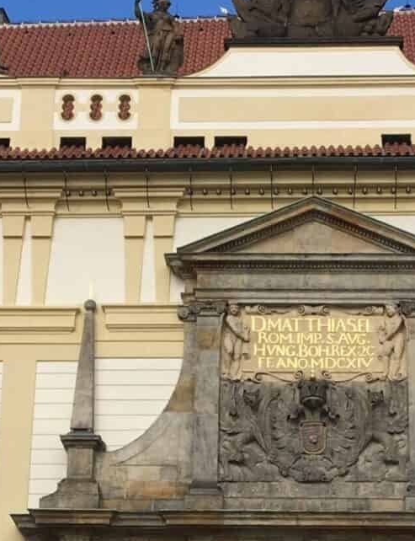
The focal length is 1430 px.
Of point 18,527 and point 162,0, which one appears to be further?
point 162,0

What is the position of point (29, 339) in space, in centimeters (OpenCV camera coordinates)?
(-334, 129, 2699)

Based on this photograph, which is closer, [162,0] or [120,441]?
[120,441]

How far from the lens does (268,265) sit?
27.0 metres

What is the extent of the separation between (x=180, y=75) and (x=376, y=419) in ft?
27.8

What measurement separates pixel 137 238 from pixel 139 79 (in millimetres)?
3565

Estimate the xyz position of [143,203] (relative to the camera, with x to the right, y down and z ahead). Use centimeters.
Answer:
(-123, -128, 2782)

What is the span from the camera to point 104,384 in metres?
26.4

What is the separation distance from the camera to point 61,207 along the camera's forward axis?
28.0 meters

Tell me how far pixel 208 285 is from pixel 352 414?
148 inches

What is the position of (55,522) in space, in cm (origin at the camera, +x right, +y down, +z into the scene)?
(-264, 437, 2463)

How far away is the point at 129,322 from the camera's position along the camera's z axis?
26909 mm

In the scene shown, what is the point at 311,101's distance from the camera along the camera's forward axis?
28.9m

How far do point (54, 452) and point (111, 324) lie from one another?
2.68m

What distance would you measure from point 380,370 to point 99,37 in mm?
17602

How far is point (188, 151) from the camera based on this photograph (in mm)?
27874

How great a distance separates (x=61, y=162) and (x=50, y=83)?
259 centimetres

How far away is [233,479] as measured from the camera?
82.7ft

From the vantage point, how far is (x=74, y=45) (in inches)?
1563

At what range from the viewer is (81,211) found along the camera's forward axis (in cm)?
2800

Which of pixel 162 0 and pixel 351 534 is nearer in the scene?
pixel 351 534
